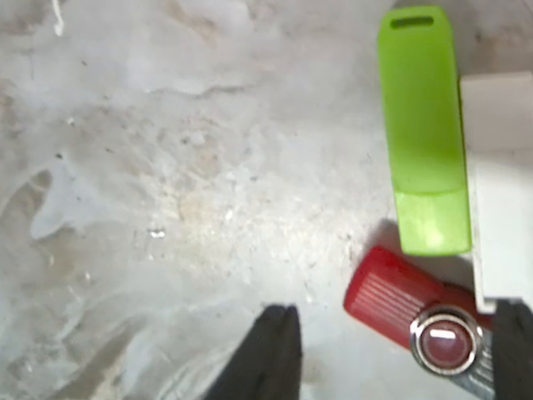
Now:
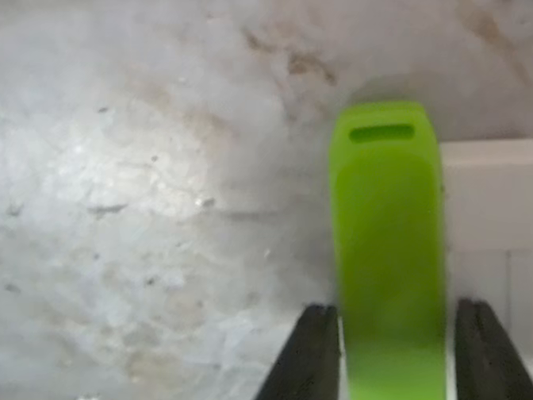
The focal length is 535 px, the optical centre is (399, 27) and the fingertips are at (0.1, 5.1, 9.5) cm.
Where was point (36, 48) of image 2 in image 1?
out of view
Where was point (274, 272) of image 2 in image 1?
[259, 131]
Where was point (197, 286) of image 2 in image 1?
[212, 143]
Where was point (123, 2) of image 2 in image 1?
out of view
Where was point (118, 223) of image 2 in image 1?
[163, 100]
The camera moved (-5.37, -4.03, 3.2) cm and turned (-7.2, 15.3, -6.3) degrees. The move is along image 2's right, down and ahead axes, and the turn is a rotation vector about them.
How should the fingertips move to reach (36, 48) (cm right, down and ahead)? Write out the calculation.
Match in image 1: out of view, so can't triangulate
Depth by eye ~ 8.6 cm
Right of the camera = (x - centre x) * depth / focal length = (36 - 399) * 8.6 / 535 = -5.8 cm
Down from the camera = (y - centre y) * depth / focal length = (48 - 27) * 8.6 / 535 = 0.3 cm
From the fingertips = (right, down, depth) - fingertips = (-5.8, 0.3, 8.6) - (0.1, 5.1, 9.5) = (-5.9, -4.8, -0.9) cm
Would closing now pinch that exact spot? no
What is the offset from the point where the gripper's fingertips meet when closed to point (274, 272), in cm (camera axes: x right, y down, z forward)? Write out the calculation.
Match in image 1: (259, 131)
Lens distortion: small
Without the rotation = (259, 131) rotated by (7.2, -15.3, 6.3) degrees = (86, 44)
Parallax in y = 44 - 272 = -228 px
Pixels from centre = 44 - 27 = 17 px
Depth = (focal length * move down - pixels from centre * move ahead) / parallax = (535 * (-4.03) - 17 * 3.2) / (-228) = (-2156.05 - 54.4) / (-228) = -2210.45 / (-228) = 9.7 cm
Right of the camera ~ -2.3 cm
Down from the camera ~ 4.1 cm
From the fingertips = (right, down, depth) - fingertips = (-2.3, 4.1, 9.7) - (0.1, 5.1, 9.5) = (-2.4, -1.0, 0.2) cm
Would closing now pinch that exact spot? maybe
